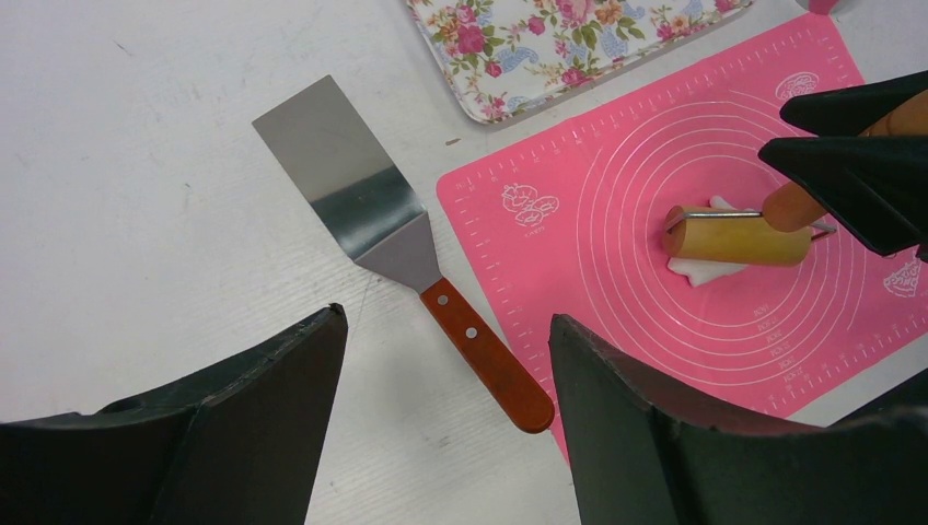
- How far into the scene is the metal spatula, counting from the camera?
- about 36.4 centimetres
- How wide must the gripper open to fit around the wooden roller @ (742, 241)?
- about 3.2 centimetres
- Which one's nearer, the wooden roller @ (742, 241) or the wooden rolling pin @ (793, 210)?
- the wooden rolling pin
